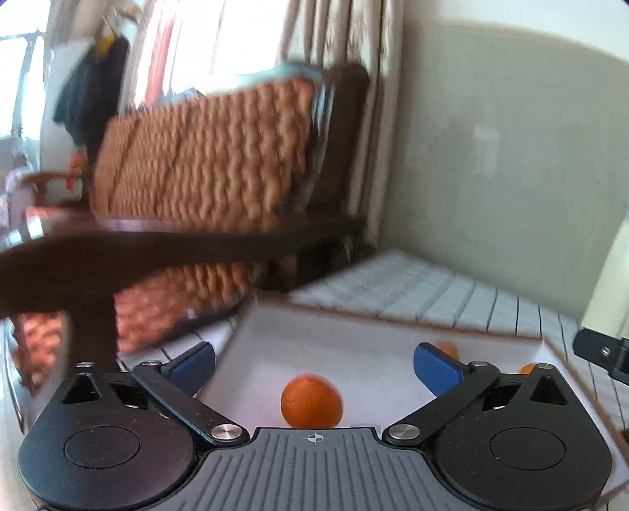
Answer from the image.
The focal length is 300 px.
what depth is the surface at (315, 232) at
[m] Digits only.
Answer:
0.495
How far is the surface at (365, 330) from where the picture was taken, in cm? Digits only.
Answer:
27.8
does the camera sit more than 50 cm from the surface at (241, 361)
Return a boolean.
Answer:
False
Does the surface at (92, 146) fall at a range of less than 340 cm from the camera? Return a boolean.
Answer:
True
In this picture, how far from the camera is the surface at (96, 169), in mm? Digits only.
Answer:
1304
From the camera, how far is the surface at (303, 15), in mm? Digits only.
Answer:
596
